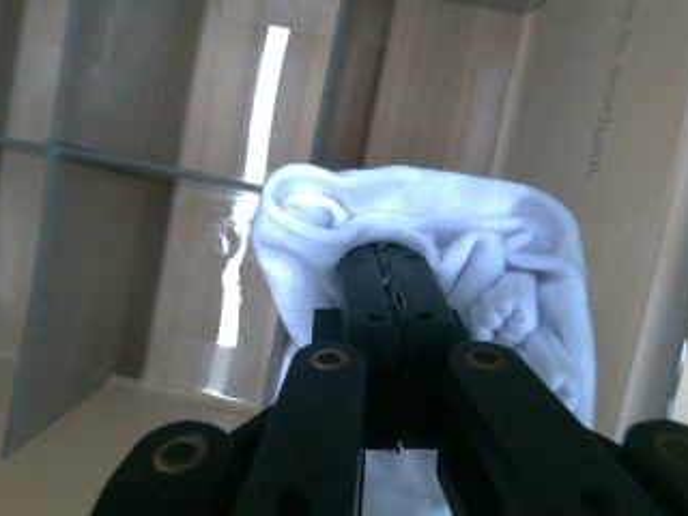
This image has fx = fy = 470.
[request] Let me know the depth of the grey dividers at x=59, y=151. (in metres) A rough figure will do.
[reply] 0.10 metres.
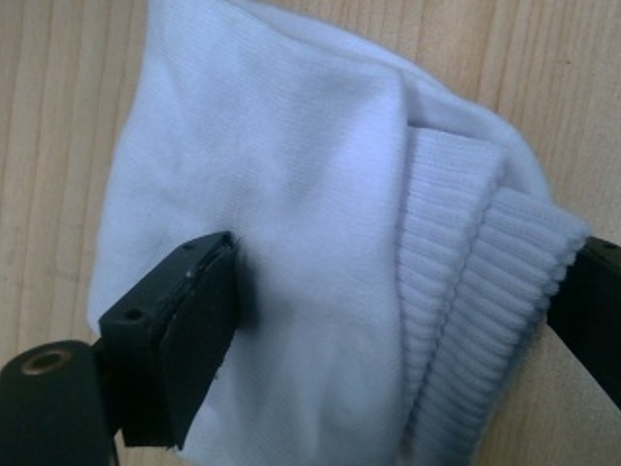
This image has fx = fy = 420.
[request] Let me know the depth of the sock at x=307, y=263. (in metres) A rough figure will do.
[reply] 0.09 metres.
